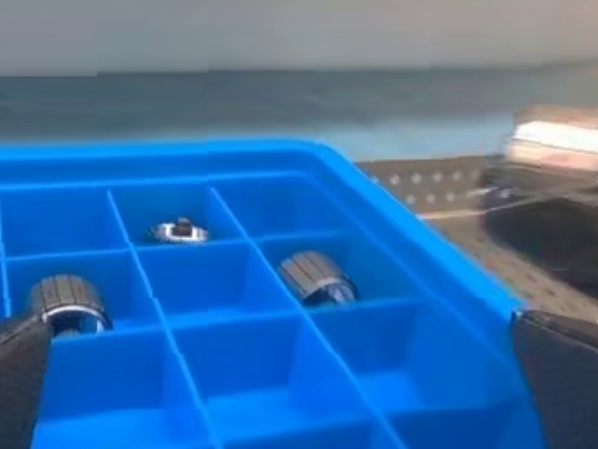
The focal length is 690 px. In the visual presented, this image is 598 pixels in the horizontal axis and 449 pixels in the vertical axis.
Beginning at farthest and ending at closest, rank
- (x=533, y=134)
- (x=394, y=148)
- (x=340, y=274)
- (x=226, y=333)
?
1. (x=394, y=148)
2. (x=340, y=274)
3. (x=226, y=333)
4. (x=533, y=134)

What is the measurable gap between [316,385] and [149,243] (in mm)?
115

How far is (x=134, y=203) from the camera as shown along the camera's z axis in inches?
12.42

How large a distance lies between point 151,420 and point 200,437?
0.123 feet

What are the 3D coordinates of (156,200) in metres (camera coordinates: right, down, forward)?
(-0.068, -0.011, 0.320)

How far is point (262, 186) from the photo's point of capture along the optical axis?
342mm

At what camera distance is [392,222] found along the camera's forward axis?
0.948 feet

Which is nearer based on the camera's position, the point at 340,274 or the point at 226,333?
the point at 226,333

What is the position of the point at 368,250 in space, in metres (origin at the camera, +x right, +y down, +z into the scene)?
(0.029, 0.012, 0.299)

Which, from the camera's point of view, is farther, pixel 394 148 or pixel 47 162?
pixel 394 148

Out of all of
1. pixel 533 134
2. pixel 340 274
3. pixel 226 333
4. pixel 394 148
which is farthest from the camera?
pixel 394 148

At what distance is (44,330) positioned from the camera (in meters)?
0.094

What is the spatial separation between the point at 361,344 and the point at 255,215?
0.345 feet

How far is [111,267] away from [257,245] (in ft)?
0.208

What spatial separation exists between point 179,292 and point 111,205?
0.181 ft

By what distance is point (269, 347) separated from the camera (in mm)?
243

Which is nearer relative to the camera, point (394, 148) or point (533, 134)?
point (533, 134)

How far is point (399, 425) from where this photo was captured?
0.674ft

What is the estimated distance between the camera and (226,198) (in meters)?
0.335

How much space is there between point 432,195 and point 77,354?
27.5 centimetres

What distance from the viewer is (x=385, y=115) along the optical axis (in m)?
0.607

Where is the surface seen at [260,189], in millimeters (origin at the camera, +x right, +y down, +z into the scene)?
(-20, -17, 342)

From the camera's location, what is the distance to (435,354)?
25.7 cm
